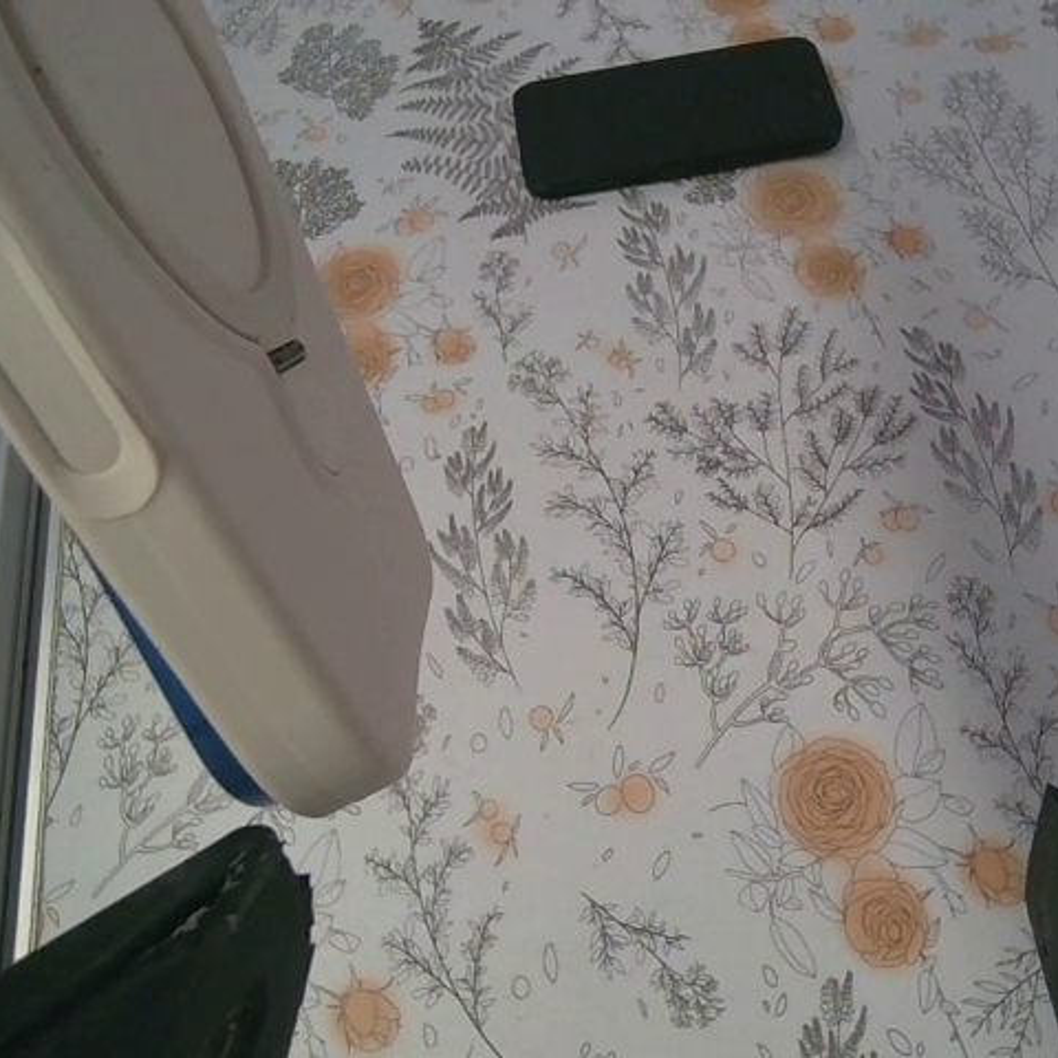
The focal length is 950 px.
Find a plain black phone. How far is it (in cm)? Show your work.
Position in the image: (713, 111)
Edge pixels: (518, 145), (831, 91)
Span in the image = √((831 - 518)² + (145 - 91)²) = 318 px
Real span ≈ 14.7 cm
Distance from the camera = focal length × real span / span in the image = 950 × 14.7 / 318 = 43.9 cm
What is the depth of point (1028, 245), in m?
0.407
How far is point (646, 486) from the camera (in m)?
0.365
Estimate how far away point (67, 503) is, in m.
0.083
